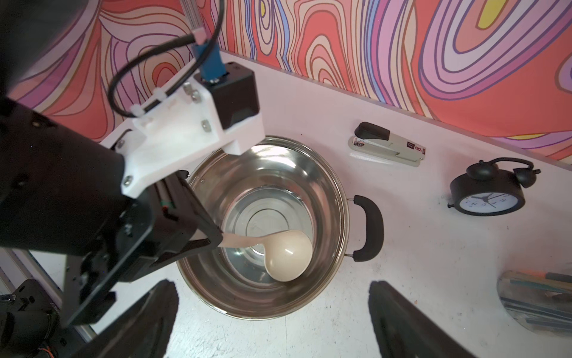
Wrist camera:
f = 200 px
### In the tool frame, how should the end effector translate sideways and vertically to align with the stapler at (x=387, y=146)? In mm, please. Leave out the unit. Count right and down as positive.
[+235, +46]

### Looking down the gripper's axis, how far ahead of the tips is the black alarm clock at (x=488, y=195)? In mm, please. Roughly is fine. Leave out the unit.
227

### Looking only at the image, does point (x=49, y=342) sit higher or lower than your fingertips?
lower

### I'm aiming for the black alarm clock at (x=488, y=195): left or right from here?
right

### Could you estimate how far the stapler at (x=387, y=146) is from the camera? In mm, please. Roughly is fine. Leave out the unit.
430

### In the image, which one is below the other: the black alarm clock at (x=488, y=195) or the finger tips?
the finger tips

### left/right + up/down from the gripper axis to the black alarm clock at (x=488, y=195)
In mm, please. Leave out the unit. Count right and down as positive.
[+352, +84]

